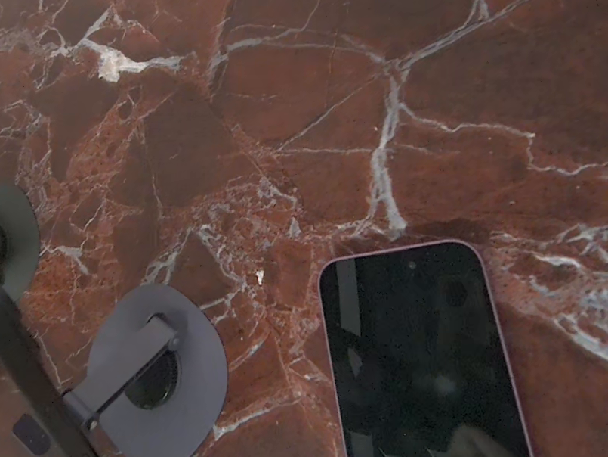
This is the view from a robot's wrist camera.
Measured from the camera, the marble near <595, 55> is 0.25 m away.
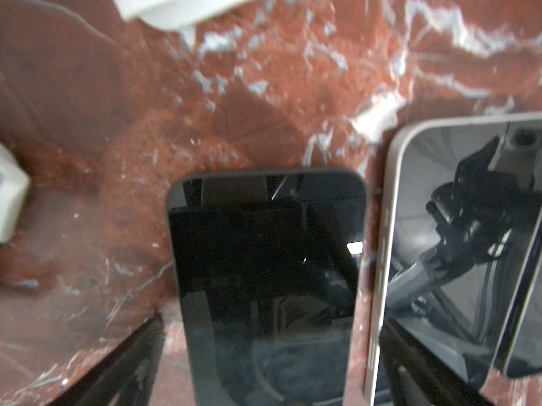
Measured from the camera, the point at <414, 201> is 0.09 m away.
